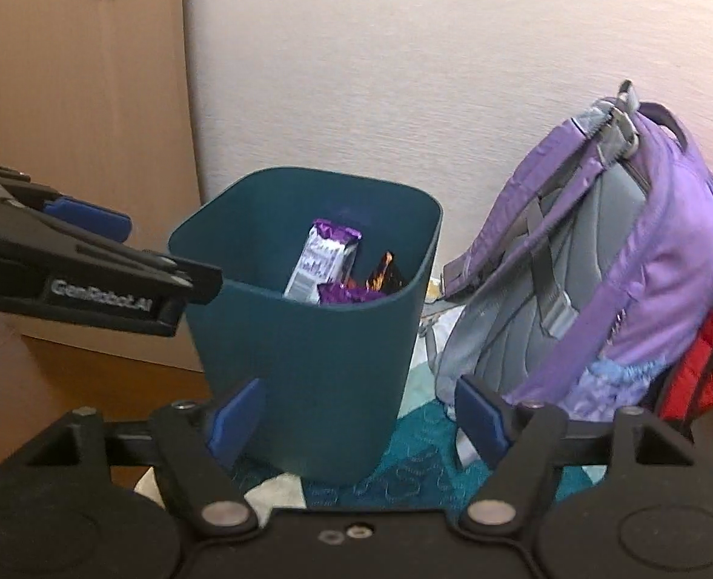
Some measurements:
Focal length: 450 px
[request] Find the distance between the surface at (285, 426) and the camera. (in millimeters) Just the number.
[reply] 424
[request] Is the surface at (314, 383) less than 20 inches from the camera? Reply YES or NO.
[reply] YES
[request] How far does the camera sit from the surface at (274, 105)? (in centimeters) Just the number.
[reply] 74.6
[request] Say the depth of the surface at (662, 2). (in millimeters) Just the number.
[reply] 423
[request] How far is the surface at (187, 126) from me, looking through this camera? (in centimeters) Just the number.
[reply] 74.5
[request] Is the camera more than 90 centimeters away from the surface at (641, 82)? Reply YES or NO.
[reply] NO
